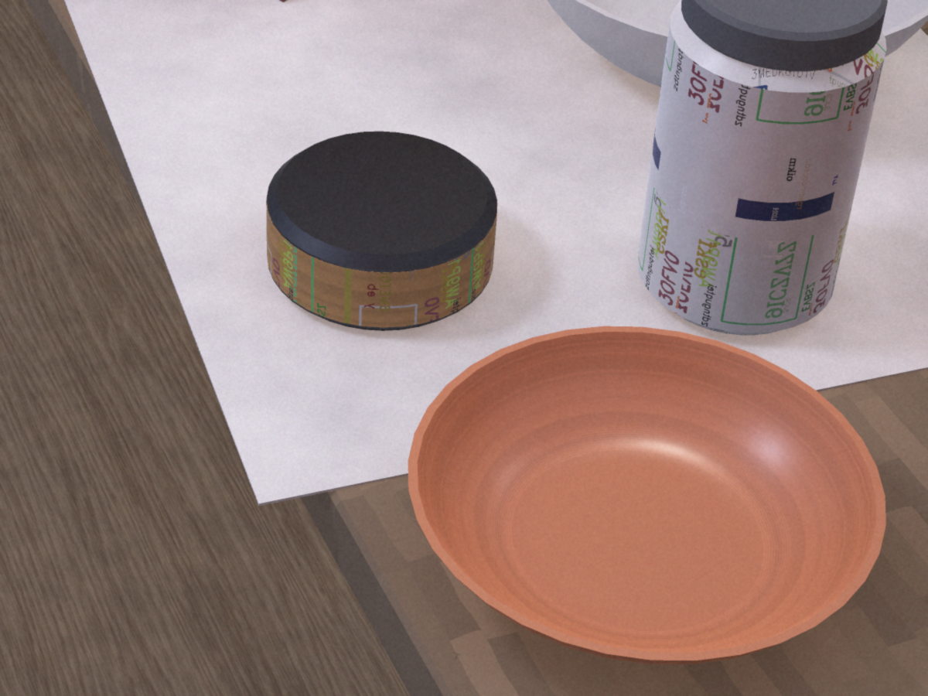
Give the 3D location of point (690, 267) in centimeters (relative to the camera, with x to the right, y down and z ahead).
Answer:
(8.1, -2.9, 72.9)

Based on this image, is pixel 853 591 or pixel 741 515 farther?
pixel 741 515

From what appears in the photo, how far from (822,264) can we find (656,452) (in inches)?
3.94

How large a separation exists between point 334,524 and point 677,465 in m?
0.117

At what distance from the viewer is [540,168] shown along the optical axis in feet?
2.697

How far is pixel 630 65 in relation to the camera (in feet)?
2.737

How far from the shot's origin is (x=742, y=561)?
653mm

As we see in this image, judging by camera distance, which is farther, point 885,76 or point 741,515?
point 885,76

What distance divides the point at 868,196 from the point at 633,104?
0.358 feet

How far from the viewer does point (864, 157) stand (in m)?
0.841

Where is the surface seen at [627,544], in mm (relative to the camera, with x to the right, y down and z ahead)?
(53, 63, 656)

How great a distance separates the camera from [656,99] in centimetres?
86.6

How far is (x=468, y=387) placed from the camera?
67.5 cm

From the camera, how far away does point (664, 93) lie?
71.0cm

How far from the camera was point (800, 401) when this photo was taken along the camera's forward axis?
0.680m

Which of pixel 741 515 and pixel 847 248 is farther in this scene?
pixel 847 248

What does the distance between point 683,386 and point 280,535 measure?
3.156 feet
